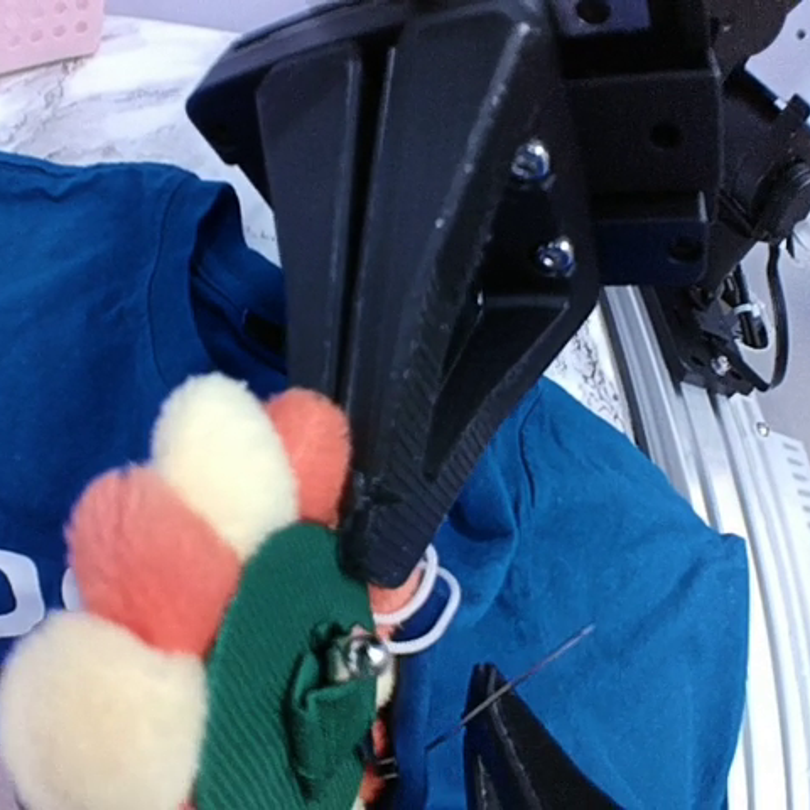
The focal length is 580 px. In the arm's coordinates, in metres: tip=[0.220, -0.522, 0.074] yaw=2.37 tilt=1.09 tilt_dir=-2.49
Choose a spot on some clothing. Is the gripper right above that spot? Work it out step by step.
Clothing: at (16, 307)
Spot straight below the gripper: (301, 717)
Gap right in the image ~ -0.109 m
Gap up in the image ~ 0.117 m
Image right, in the arm's axes = (cos(yaw), sin(yaw)) = (cos(2.37), sin(2.37)) = (-0.717, 0.697)
Image up, in the arm's axes = (-sin(yaw), cos(yaw)) = (-0.697, -0.717)
Move = gap right * image right + gap up * image up = -0.109 * (-0.717, 0.697) + 0.117 * (-0.697, -0.717) = (-0.003, -0.160) m
New position = tip + move = (0.220, -0.522) + (-0.003, -0.160) = (0.217, -0.682) m
Distance to move = sqrt((-0.003)**2 + (-0.160)**2) = 0.160 m
Lined up (within 0.02 m)? 0.160 >= 0.02, so no
